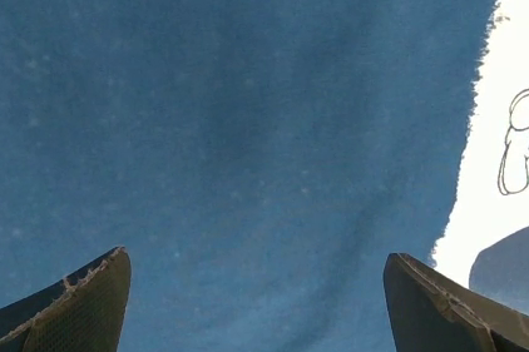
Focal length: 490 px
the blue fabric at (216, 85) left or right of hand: left
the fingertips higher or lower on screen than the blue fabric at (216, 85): lower
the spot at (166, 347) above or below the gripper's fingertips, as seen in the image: below
